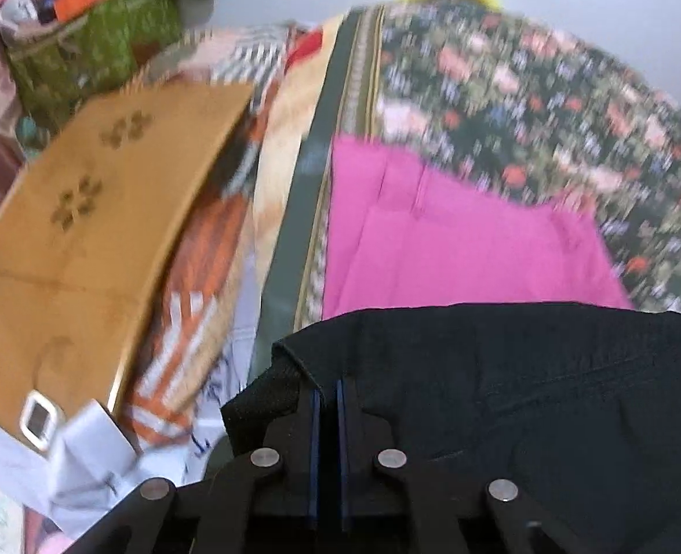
(1) Does the surface at (312,22) or the surface at (233,119) sit farther from the camera?
Solution: surface at (312,22)
(2) How far is the surface at (247,114) located from the surface at (594,85) (inches)? Just the number.
Solution: 19.6
(3) Estimate how far from the lens the surface at (348,158) is. I need it in inches. Just the number.
Solution: 11.0
(4) Compared with the surface at (414,499), is the surface at (247,114) closer to the camera? True or false?
Solution: false
(5) Checking: how far is the surface at (211,107) from my camera right now (inches)? Just the number.
Solution: 16.2
(6) what depth is the surface at (594,85) at
I need it in inches. Just the number.
Solution: 14.3
